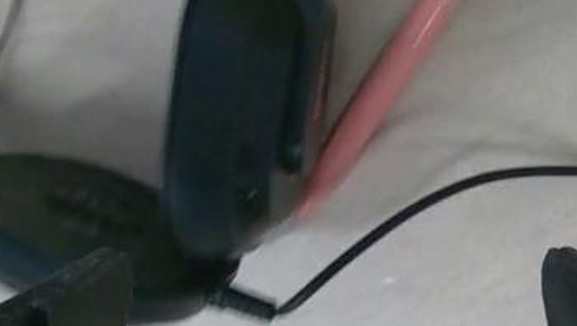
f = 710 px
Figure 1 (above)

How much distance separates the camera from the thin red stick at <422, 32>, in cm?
About 22.4 cm from the camera.
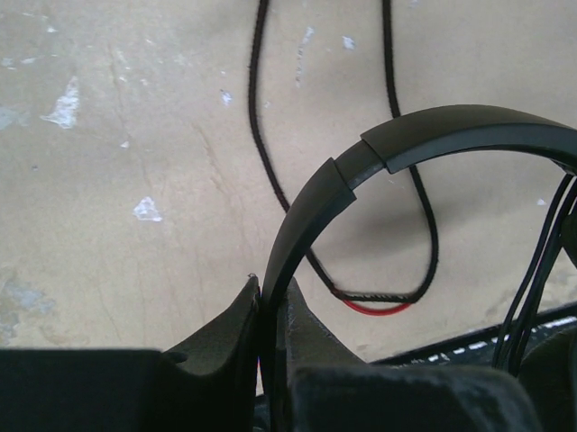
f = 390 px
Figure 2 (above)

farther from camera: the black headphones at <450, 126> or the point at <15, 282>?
The point at <15, 282> is further away.
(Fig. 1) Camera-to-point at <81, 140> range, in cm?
The camera is 26.4 cm from the point at <81, 140>.
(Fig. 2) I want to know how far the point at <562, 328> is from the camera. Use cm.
Around 29.6 cm.
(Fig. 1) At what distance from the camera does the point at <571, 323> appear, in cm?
12.7 cm, roughly.
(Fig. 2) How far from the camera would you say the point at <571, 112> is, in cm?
Roughly 22.6 cm.
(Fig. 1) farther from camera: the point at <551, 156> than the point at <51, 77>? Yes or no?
No
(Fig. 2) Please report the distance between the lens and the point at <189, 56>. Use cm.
20.3 cm.
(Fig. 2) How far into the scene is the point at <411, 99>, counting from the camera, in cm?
Close to 21.8 cm.
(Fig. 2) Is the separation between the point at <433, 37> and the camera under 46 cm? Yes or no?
Yes
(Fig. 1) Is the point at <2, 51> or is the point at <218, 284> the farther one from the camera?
The point at <2, 51> is farther.
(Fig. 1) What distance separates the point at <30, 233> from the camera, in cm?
21.2 cm, roughly.
